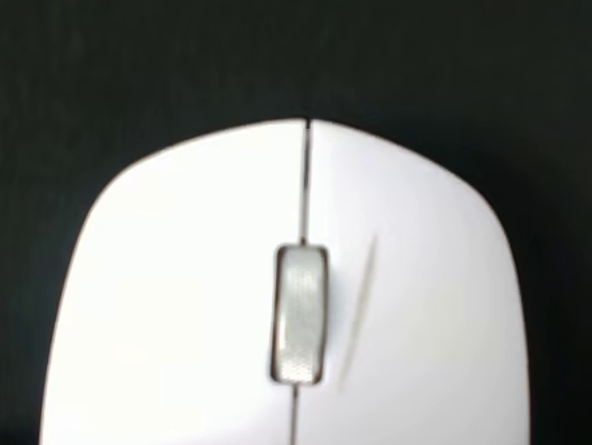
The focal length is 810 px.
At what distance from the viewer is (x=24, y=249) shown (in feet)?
0.403

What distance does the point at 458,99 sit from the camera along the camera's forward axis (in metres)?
0.126

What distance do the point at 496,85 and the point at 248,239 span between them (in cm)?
5.3

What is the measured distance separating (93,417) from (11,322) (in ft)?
0.124

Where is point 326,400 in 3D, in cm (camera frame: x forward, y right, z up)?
(9.1, 0.3, -2.0)

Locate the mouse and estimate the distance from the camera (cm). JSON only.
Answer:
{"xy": [287, 365], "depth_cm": 9.1}

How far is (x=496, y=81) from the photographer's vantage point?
0.415ft

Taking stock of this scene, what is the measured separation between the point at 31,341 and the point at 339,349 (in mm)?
55

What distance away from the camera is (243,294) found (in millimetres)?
94

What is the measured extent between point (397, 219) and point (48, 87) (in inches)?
2.24

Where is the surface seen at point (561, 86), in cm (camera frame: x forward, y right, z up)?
(12.7, 4.1, 2.1)

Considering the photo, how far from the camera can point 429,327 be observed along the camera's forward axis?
9.4 cm

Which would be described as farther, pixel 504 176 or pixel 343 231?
pixel 504 176

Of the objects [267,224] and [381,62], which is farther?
[381,62]

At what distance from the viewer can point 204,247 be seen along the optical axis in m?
0.096

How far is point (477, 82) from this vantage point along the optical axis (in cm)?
12.6

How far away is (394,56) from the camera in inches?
4.93
